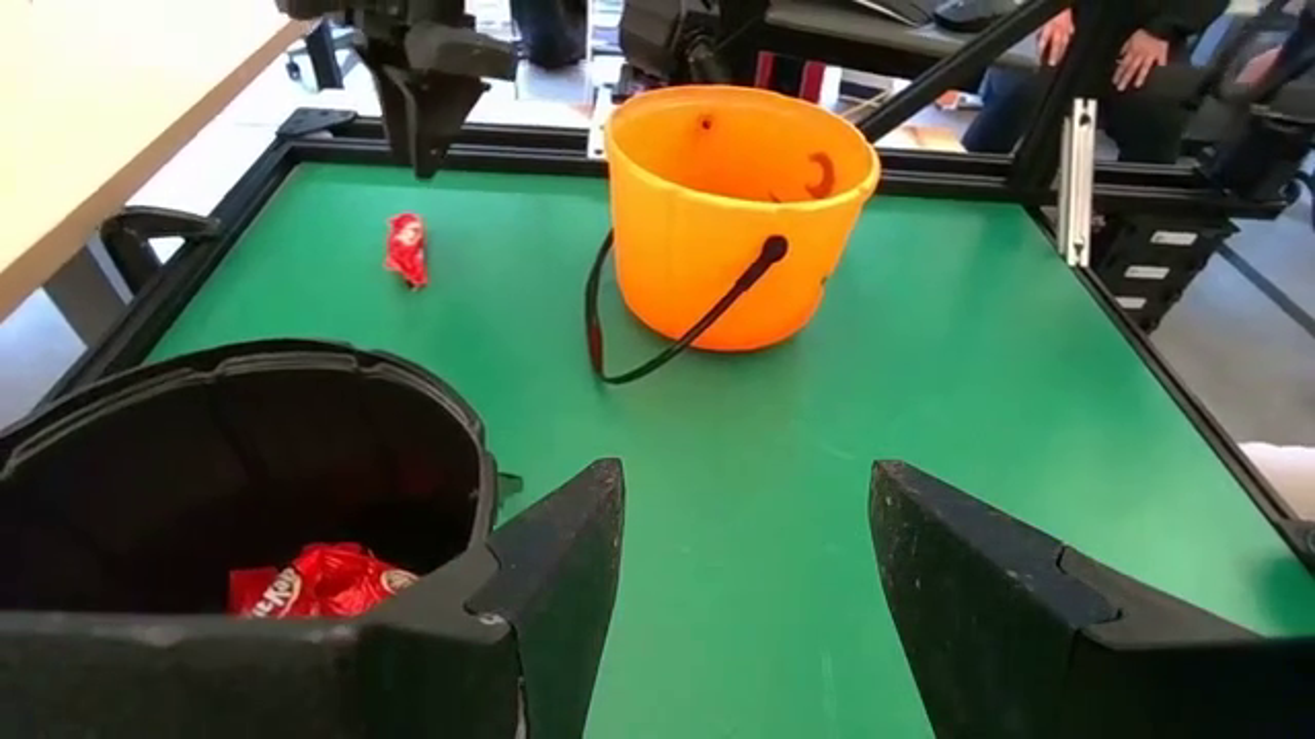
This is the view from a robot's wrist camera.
> Report the depth value at the orange bucket. Answer in meters.
0.364
> narrower than 0.1 metres, the orange bucket? (Y/N)
N.
